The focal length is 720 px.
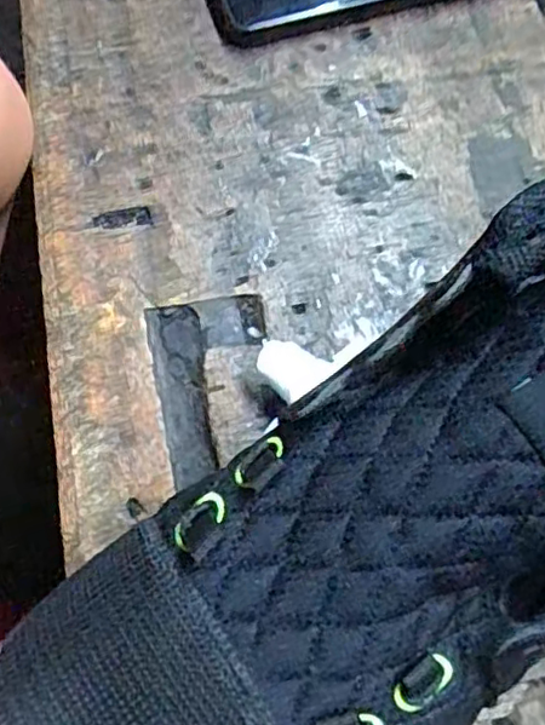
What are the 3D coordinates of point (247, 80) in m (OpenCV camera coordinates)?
(-0.012, -0.130, 0.327)

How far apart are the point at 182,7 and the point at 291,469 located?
0.816ft

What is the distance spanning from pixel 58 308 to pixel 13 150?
0.213ft

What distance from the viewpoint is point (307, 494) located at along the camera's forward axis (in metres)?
0.195

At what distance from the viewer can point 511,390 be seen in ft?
0.578

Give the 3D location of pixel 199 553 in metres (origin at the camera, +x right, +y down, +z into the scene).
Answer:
(-0.020, 0.053, 0.199)

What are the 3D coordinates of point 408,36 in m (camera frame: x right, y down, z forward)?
(0.065, -0.155, 0.343)

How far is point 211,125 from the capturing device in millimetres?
318

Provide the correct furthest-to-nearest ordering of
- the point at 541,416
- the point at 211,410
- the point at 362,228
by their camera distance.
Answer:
1. the point at 362,228
2. the point at 211,410
3. the point at 541,416

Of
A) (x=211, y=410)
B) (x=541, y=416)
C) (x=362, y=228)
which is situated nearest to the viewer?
(x=541, y=416)

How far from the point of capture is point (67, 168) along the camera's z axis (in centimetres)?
30.4

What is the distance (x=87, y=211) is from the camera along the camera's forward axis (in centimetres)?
29.9

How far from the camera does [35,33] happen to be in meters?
0.326

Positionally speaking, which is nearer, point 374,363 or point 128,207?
point 374,363

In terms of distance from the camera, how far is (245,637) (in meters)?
0.193

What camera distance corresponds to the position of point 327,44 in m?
0.337

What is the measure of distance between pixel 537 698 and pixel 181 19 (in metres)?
0.320

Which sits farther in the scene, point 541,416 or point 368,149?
point 368,149

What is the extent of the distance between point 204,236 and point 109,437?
93 mm

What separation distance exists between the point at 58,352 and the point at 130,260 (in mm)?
48

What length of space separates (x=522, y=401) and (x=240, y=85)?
0.217 meters

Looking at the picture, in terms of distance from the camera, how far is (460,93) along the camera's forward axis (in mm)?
336

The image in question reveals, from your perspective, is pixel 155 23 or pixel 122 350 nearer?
pixel 122 350
